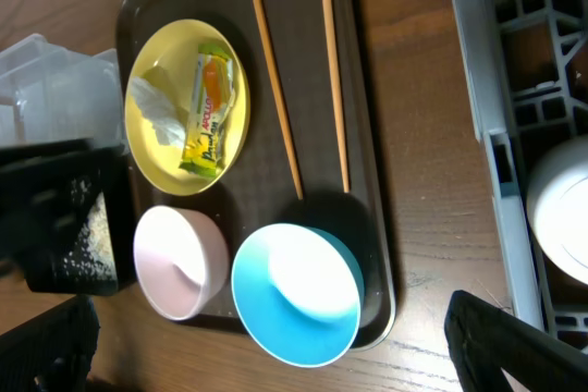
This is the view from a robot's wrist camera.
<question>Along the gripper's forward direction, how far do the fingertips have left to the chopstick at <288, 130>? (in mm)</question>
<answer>248 mm in the pointing direction.</answer>
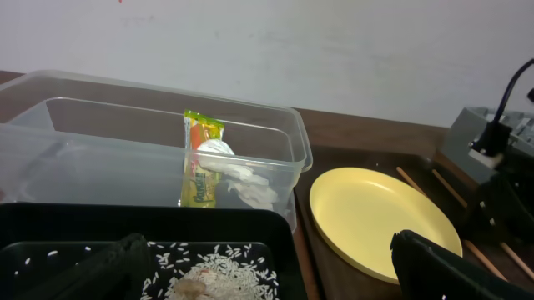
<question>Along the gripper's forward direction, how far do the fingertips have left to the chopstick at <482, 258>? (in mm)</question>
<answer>161 mm in the pointing direction.</answer>
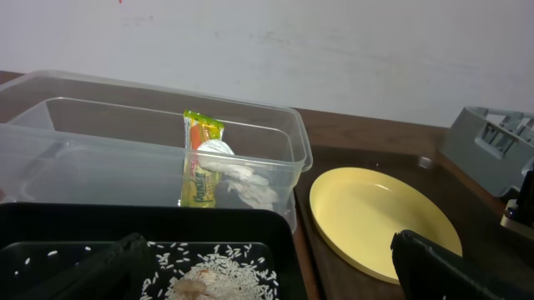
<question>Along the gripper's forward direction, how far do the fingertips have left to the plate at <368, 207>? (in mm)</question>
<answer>226 mm in the pointing direction.</answer>
